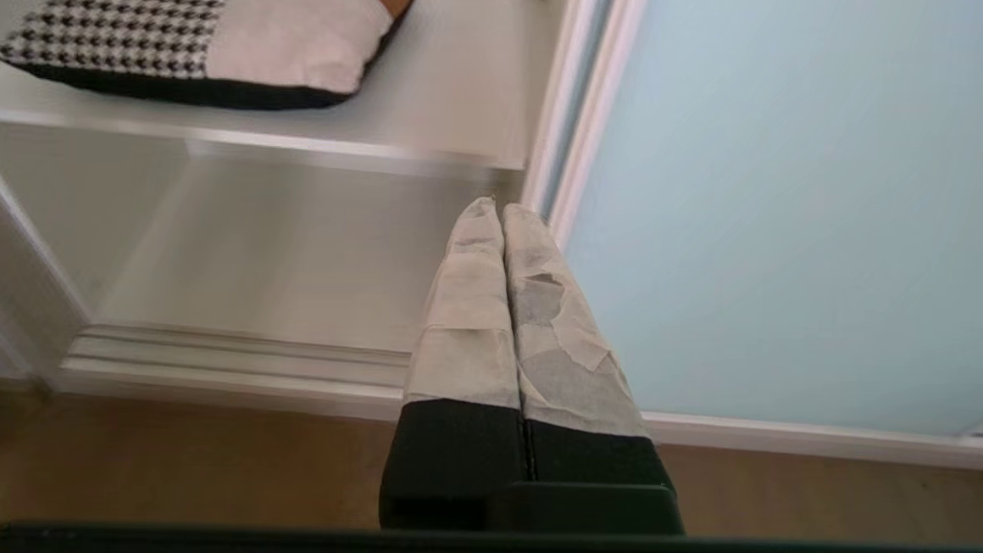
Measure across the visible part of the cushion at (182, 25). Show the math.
Real size ≈ 43.6 cm
Edge pixels: (21, 25), (397, 25)
Size in pixels = 397 - 21 = 376 px
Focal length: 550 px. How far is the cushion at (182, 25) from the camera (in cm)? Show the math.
Depth = focal length * real size / size in pixels = 550 * 43.6 / 376 = 63.8 cm
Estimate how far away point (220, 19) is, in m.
0.611
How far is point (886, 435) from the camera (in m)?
1.018
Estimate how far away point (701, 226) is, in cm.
62.0
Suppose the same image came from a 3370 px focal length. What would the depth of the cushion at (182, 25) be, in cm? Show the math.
Depth = focal length * real size / size in pixels = 3370 * 43.6 / 376 = 390.8 cm
